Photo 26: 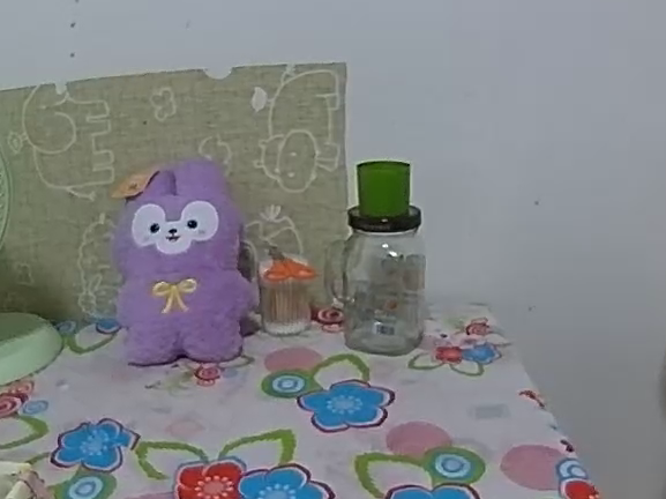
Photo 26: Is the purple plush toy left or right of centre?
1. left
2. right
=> 1.
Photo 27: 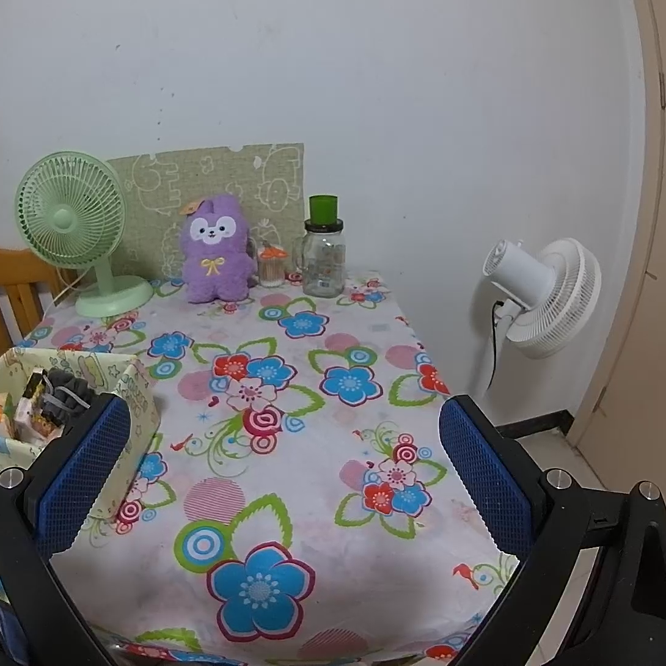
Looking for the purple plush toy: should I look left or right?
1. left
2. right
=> 1.
